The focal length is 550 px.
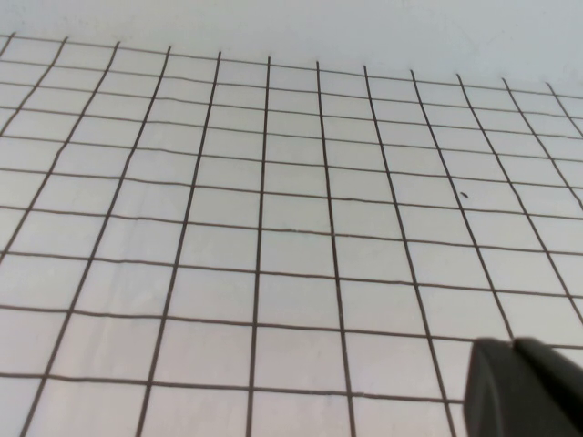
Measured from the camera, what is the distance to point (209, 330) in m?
0.325

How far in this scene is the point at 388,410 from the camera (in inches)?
12.01

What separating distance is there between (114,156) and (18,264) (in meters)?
0.121

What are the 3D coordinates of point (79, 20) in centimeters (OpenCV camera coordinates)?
(-20.1, -20.2, 54.7)

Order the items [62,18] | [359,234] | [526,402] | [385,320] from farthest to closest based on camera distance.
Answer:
1. [62,18]
2. [359,234]
3. [385,320]
4. [526,402]

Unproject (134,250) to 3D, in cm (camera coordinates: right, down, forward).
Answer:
(-9.8, 1.7, 36.3)

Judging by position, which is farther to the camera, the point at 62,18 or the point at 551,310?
the point at 62,18

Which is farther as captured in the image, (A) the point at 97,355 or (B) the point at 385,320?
(B) the point at 385,320

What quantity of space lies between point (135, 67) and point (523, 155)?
1.230 ft

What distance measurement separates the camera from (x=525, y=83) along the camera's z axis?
62.1 cm

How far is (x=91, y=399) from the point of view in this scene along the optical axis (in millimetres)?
288

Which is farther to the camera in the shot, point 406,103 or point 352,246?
point 406,103

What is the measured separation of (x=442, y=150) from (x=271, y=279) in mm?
229

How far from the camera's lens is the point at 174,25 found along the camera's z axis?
0.557 meters

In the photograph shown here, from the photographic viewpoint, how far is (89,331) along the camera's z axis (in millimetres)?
315

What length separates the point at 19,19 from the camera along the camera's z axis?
1.788 ft

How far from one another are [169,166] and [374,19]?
27.5 cm

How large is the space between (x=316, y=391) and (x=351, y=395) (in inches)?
0.77

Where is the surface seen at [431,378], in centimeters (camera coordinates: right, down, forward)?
(8.6, 9.0, 32.4)

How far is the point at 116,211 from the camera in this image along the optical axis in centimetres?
38.7

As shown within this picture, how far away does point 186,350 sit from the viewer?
1.030ft

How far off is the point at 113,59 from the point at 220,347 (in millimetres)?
347

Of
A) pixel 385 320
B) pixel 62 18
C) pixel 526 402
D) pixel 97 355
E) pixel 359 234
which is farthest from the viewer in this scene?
pixel 62 18
